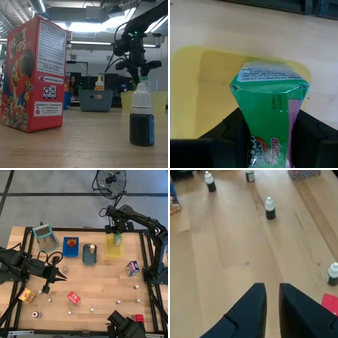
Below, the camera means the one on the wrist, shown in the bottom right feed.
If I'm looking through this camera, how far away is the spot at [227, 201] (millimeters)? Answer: 574 mm
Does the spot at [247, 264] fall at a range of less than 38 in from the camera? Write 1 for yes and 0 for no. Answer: 1
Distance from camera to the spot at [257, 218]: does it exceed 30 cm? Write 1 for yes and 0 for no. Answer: 1
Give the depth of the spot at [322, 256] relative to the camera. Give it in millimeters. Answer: 463 mm
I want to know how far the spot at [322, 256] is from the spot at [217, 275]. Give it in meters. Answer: 0.183 m
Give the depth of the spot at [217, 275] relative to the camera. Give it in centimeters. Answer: 46.3 cm
